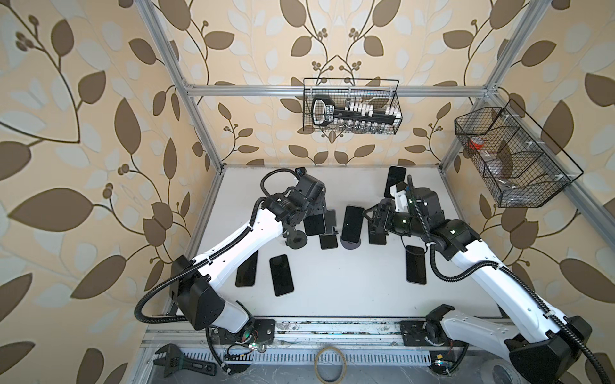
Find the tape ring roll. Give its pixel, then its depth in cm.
(330, 347), 73.4 cm
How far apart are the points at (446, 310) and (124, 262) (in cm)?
92.5
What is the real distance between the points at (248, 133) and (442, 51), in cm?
85.6
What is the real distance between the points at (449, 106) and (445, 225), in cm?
69.6
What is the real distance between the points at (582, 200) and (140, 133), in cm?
122.8
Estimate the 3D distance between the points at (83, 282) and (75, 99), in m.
0.42
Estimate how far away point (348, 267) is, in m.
0.90
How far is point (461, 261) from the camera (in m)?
0.48
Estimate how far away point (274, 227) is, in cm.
50.2
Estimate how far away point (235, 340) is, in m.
0.68
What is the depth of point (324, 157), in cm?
123.1
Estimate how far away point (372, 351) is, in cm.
72.2
